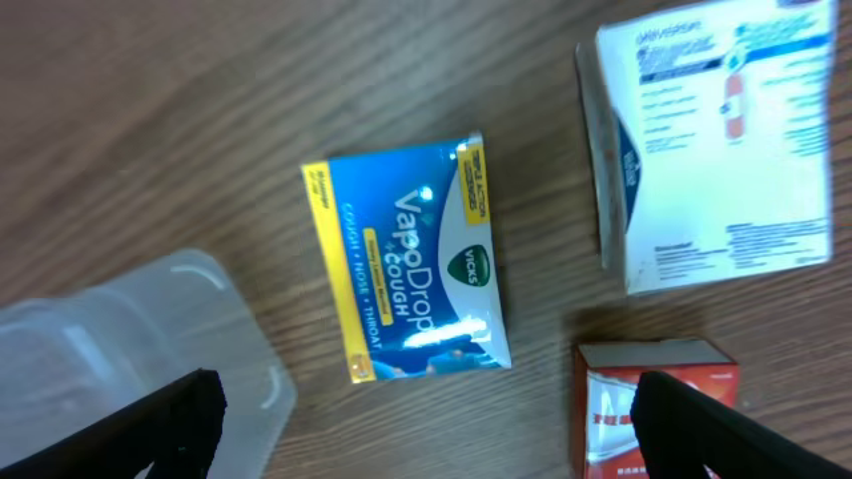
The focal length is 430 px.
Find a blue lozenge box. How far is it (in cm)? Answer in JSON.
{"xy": [401, 210], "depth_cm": 18.9}
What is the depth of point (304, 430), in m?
0.27
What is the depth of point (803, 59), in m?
0.15
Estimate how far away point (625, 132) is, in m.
0.17
